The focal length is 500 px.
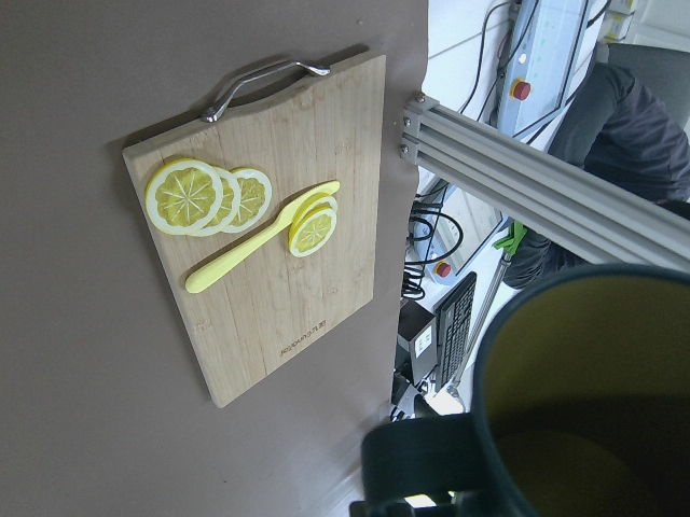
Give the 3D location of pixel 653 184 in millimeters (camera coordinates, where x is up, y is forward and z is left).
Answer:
(185, 1205, -742)

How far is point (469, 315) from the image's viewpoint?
1.358 meters

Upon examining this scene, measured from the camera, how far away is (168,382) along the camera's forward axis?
19.50 inches

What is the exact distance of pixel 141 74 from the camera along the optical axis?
1.040 feet

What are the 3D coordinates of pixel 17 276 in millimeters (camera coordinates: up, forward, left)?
(-10, 329, 216)

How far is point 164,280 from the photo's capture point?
42.0cm

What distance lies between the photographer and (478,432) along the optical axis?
0.119 metres

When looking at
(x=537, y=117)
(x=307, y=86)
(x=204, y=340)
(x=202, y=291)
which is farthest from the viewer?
(x=537, y=117)

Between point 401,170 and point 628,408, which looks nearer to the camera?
point 628,408

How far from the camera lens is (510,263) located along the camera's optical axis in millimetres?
1355

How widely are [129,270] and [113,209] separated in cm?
5.8

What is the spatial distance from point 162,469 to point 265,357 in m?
0.174

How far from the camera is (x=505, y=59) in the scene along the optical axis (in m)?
0.788

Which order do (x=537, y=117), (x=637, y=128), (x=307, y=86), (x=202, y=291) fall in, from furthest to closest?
(x=637, y=128) → (x=537, y=117) → (x=202, y=291) → (x=307, y=86)

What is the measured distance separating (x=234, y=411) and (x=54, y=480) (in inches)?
7.98

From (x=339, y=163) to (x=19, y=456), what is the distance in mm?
371

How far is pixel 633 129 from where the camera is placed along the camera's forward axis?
1.148 metres

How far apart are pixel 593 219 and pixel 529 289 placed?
31.1cm

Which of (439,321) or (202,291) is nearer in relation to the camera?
(202,291)

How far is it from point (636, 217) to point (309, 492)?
79.9cm

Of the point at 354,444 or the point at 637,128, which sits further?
the point at 637,128

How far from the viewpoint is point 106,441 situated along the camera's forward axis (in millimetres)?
476

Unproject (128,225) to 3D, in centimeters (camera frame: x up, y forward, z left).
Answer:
(2.6, 36.8, 15.9)
